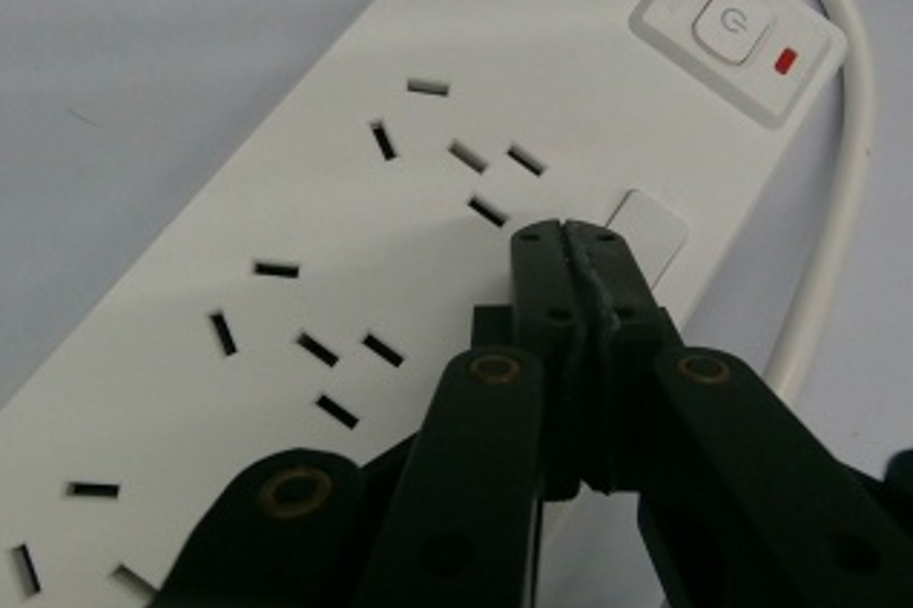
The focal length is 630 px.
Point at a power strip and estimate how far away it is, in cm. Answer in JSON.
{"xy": [552, 84], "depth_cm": 12.3}
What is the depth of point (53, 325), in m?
0.122
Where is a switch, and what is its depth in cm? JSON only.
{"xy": [733, 21], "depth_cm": 13.0}
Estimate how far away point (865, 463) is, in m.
0.143
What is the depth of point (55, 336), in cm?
12.2
